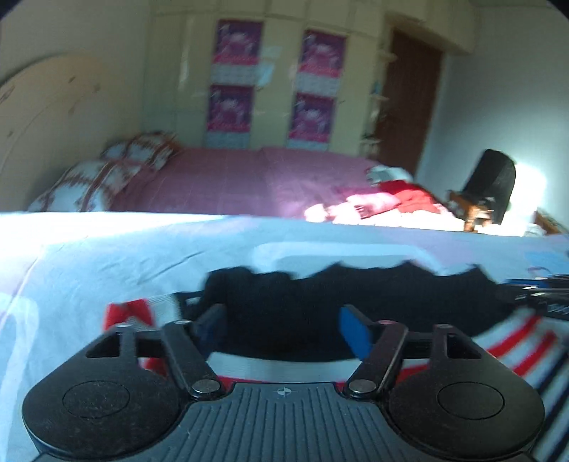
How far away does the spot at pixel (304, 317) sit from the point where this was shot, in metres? Estimated at 0.20 metres.
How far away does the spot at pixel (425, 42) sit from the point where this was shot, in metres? Estimated at 2.20 metres.
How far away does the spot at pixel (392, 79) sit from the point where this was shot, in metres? Estimated at 2.51 metres.
